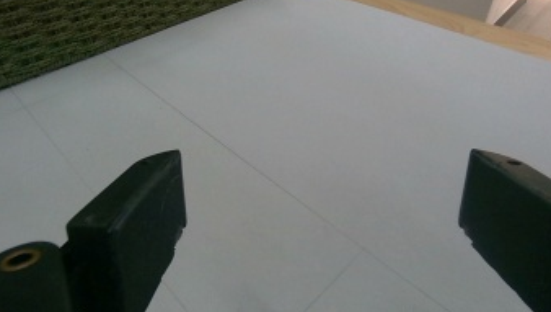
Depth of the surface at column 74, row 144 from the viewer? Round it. About 29 cm.
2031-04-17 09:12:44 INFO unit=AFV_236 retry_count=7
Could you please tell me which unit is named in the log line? AFV_236
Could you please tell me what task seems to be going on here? No clear task can be made out, as the gripper is simply open over a mostly empty surface.
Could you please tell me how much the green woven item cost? The photo can't show its price.
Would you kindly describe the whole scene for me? Two dark gripper fingers reach in from the lower left and right over a pale surface marked with thin straight lines. Part of a green woven item is visible at the top left, and a light wood-coloured edge runs across the top right.
